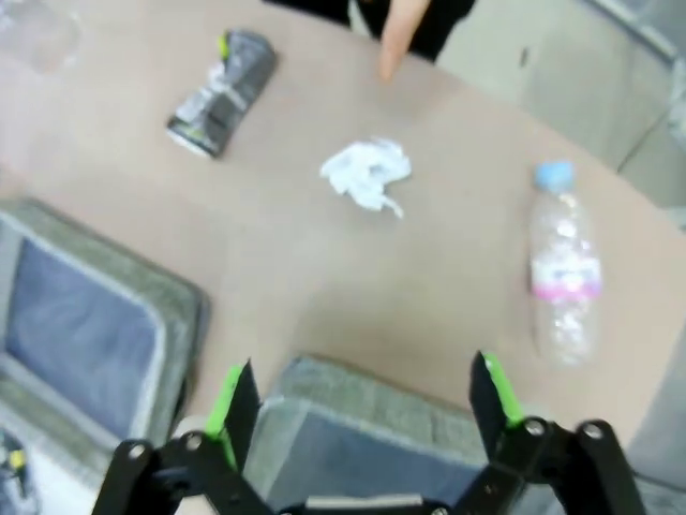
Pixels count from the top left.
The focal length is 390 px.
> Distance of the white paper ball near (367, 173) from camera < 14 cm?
nope
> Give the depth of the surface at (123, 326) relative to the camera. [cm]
33.9 cm
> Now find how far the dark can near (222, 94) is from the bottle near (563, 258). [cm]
30.4 cm
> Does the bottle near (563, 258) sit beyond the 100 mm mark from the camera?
yep
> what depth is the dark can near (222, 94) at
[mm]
287 mm
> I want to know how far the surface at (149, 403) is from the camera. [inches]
10.4 in
